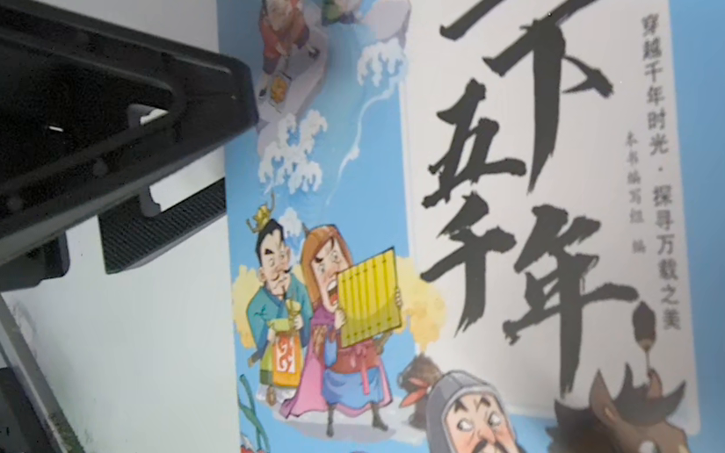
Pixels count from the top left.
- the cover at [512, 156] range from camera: 11.5 cm.
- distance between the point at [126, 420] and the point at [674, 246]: 31.8 cm.
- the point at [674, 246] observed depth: 8.8 cm.
